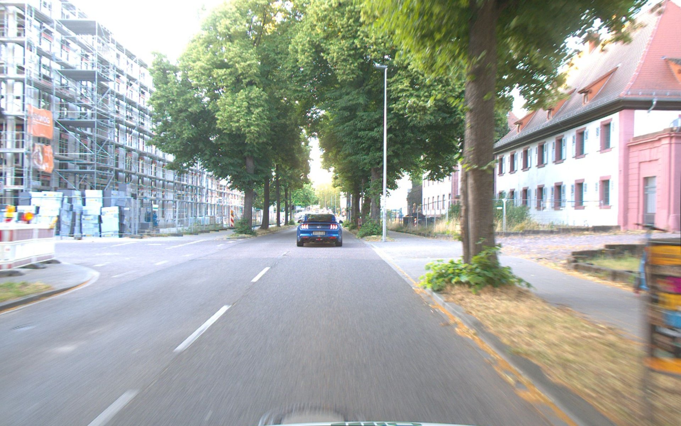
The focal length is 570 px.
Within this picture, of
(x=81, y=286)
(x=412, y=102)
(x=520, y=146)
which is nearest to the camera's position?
(x=81, y=286)

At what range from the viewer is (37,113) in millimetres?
33893

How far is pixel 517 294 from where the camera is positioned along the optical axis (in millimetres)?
9124

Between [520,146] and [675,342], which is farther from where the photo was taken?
[520,146]

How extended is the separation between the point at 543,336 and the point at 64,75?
41329 millimetres

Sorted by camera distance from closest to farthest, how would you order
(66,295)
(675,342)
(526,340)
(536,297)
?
(675,342), (526,340), (536,297), (66,295)

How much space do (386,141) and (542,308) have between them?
26.3 meters

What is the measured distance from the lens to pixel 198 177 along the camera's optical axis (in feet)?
244

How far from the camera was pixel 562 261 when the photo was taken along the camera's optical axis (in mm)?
15616

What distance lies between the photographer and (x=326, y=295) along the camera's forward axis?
32.9 ft

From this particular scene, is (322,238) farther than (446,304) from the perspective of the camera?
Yes

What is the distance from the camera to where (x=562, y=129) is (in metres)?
37.3

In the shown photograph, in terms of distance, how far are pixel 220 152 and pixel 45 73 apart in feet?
39.6

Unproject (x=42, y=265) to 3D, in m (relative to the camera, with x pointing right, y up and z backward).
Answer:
(-8.00, -1.41, -15.09)

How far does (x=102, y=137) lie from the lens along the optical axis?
43854 millimetres

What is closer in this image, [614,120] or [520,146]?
[614,120]

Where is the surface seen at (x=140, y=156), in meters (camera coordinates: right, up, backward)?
(-19.56, 4.84, -54.49)

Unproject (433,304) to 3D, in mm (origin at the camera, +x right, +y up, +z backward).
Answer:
(1411, -1455, -9271)

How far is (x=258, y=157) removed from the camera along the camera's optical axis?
40858 mm

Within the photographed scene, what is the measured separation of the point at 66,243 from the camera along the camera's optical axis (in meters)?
25.5

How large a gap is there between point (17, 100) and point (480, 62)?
104 ft

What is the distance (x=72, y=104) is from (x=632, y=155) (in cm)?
3658

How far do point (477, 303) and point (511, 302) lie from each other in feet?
1.65
